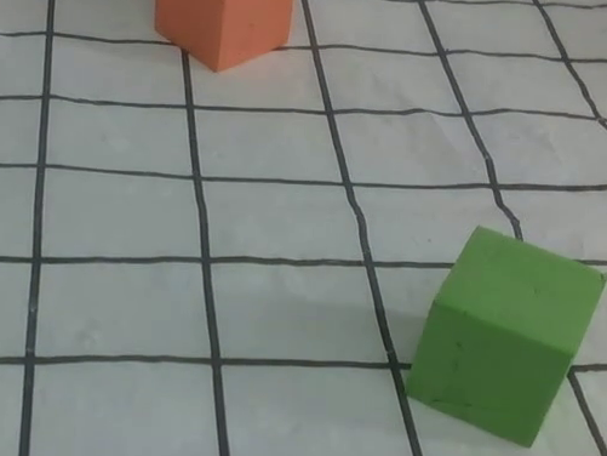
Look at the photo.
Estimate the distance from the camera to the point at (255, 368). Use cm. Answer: approximately 29.0 cm
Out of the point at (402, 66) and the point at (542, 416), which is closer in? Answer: the point at (542, 416)
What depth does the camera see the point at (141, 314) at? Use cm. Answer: approximately 29.8 cm
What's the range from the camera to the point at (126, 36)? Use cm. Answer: approximately 40.8 cm
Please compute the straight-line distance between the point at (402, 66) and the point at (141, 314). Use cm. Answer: approximately 17.0 cm
